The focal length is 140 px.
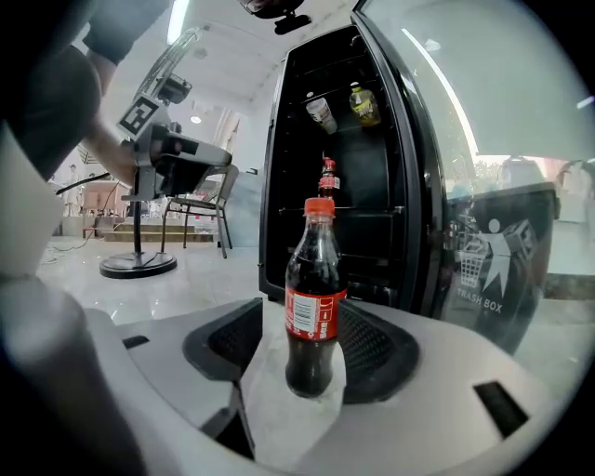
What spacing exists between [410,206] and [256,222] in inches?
62.50

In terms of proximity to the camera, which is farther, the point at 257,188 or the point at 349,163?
the point at 257,188

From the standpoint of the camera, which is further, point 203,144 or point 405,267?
point 405,267

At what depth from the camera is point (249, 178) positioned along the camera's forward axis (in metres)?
1.520

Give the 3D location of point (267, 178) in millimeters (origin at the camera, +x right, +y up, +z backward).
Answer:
(-95, 163, -384)

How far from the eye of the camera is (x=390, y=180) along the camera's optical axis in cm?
46.6

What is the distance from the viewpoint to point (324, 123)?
51.8 cm

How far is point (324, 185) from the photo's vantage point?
0.393 m

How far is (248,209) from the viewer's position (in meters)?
1.540

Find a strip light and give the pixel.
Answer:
(174, 19)

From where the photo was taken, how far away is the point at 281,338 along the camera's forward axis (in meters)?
0.242

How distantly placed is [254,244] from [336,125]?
143.0cm

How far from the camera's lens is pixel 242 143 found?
9.192 ft

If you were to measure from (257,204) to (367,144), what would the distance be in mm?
1363

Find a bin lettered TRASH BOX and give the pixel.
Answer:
[493, 252]

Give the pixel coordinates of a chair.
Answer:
[200, 209]

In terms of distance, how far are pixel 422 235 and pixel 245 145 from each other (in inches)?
132.09

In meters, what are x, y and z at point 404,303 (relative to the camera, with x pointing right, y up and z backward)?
(0.190, -0.124, -0.203)

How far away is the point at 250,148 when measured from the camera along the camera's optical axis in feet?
7.641

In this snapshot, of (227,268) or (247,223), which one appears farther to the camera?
(247,223)
